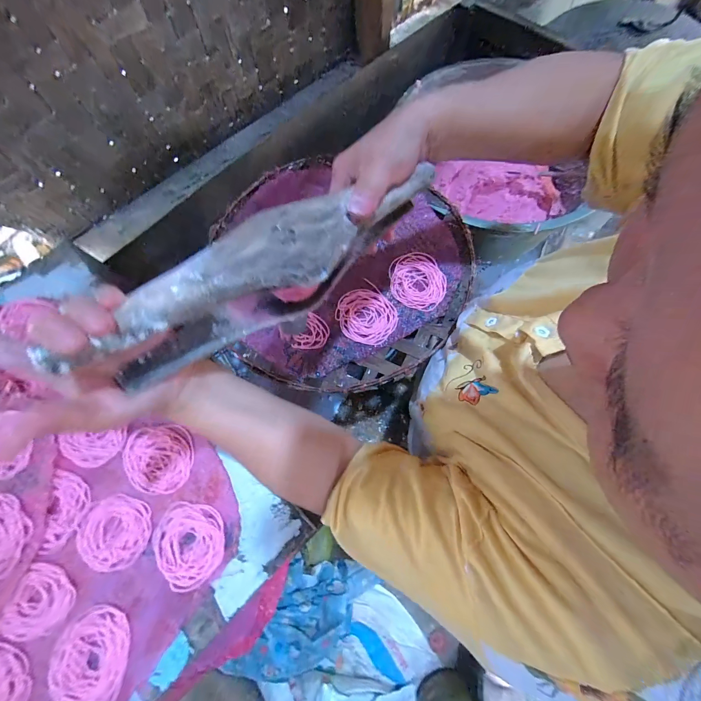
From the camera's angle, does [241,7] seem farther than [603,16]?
No

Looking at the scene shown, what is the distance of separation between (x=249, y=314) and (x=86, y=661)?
371 mm

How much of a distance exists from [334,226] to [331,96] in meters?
0.68

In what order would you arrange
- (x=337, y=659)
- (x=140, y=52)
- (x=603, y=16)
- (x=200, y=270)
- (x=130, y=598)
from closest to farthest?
(x=200, y=270) < (x=130, y=598) < (x=140, y=52) < (x=603, y=16) < (x=337, y=659)

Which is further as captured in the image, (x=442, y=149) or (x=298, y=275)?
(x=442, y=149)

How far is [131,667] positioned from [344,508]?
0.26m

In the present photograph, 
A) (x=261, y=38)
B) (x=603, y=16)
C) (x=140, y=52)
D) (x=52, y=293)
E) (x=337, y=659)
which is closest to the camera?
(x=52, y=293)

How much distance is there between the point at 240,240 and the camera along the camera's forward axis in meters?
0.21

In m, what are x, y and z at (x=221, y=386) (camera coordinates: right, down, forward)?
(-0.112, 0.032, 0.265)

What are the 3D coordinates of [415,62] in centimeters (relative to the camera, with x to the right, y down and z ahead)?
(14.1, -62.9, 66.7)

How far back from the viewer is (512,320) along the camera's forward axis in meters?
0.31

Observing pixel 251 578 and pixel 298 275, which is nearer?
pixel 298 275

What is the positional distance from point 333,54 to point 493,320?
2.541 feet

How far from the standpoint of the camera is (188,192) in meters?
0.64

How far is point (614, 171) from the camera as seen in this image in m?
0.27

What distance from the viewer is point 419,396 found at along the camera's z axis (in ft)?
1.18

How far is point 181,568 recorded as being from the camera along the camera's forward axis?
31.0cm

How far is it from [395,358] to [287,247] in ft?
0.76

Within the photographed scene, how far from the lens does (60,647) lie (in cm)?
29.6

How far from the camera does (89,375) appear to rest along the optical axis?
8.11 inches

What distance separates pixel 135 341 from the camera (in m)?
0.19

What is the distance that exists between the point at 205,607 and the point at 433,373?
1.102 ft

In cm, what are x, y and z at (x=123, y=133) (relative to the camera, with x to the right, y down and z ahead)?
(-40.7, -39.0, 54.7)
